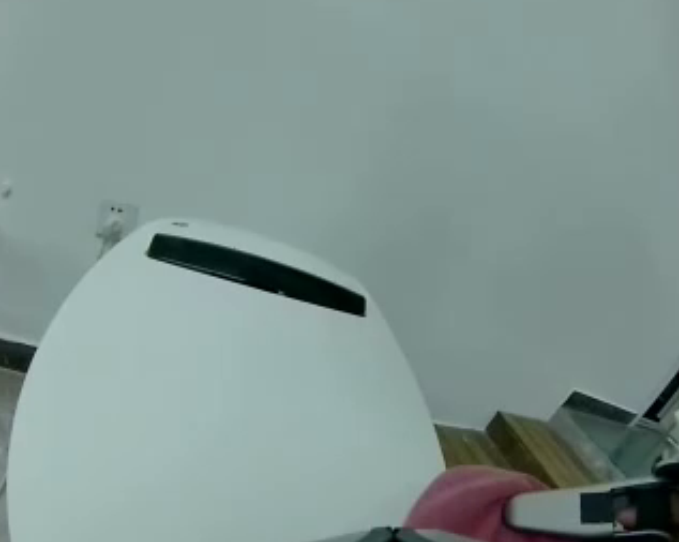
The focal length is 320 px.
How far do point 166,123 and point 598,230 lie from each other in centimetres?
114.6

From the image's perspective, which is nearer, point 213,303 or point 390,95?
point 213,303

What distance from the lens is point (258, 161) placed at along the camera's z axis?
66.9 centimetres

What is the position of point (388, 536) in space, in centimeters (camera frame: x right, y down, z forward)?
(1.3, 8.0, 7.5)

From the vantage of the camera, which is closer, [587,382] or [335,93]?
[335,93]

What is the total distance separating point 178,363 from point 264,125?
53.1 centimetres

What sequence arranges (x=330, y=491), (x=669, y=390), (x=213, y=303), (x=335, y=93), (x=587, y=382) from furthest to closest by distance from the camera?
1. (x=669, y=390)
2. (x=587, y=382)
3. (x=335, y=93)
4. (x=213, y=303)
5. (x=330, y=491)

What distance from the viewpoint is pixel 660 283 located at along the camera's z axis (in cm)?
98.5

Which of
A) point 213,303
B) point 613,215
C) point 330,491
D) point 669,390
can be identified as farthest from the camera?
point 669,390

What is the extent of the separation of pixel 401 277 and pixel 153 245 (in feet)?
1.82

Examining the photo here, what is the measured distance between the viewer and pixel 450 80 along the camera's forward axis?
67.4cm

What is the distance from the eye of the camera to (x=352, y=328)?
0.43 m

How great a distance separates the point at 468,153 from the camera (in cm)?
72.7

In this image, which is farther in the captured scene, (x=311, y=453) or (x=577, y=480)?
(x=577, y=480)

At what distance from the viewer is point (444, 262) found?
80.0 cm

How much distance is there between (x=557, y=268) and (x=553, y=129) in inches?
15.69

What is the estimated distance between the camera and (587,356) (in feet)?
3.36

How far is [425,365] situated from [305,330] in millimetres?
619

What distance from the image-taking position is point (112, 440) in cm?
17.9

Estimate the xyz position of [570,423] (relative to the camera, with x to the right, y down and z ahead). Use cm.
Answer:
(95.4, 57.3, 101.6)

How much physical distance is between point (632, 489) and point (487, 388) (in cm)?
95.6

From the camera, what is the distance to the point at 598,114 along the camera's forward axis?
739 mm

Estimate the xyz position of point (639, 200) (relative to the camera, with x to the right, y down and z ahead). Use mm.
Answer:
(953, -309, 842)
